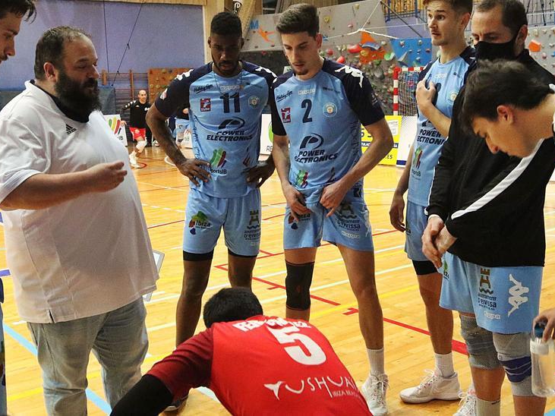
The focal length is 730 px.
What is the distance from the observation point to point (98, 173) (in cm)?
279

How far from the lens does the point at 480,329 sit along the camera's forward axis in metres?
3.43

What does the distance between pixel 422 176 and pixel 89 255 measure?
80.0 inches

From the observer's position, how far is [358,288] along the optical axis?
444 cm

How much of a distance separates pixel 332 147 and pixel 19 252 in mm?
2078

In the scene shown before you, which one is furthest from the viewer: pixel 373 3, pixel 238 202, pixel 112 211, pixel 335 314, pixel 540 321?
pixel 373 3

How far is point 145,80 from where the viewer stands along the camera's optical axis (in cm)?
2585

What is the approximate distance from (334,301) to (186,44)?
70.7 ft

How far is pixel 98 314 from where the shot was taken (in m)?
3.15

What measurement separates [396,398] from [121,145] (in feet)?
7.56

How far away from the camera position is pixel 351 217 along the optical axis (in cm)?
444

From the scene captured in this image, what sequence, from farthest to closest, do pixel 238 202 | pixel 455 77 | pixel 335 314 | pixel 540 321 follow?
pixel 335 314 > pixel 238 202 > pixel 455 77 > pixel 540 321

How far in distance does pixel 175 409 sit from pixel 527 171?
248 centimetres

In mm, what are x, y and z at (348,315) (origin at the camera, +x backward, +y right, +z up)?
(-6040, 590, -888)

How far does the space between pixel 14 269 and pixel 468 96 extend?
1997 millimetres

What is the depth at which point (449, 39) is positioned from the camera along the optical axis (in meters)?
4.15

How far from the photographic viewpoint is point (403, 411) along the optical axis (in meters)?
4.24

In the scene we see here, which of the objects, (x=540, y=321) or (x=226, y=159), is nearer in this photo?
(x=540, y=321)

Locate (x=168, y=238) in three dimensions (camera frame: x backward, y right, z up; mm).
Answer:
(-9330, -1390, -391)

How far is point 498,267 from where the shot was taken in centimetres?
321

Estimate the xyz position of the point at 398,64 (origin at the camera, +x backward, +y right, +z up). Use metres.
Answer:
(-20.66, 3.44, 4.07)

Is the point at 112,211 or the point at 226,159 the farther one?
the point at 226,159

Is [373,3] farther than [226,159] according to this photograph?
Yes
